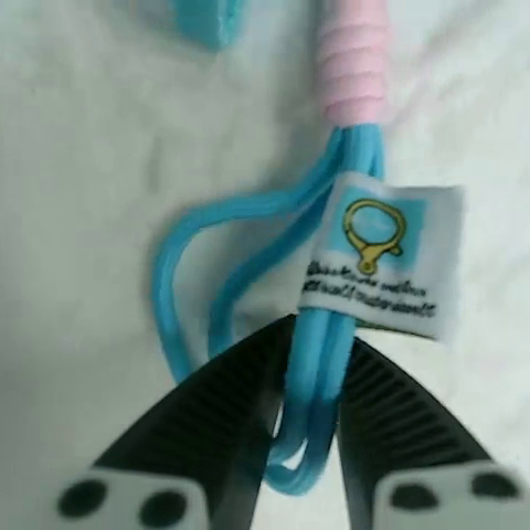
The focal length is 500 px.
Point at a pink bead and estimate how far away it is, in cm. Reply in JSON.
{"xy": [354, 66], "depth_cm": 12.1}
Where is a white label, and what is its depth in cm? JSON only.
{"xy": [383, 260], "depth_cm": 11.3}
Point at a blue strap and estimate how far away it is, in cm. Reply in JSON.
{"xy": [225, 210], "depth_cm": 13.1}
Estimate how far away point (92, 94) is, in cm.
12.6
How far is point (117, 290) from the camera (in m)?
0.134
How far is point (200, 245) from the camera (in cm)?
13.7
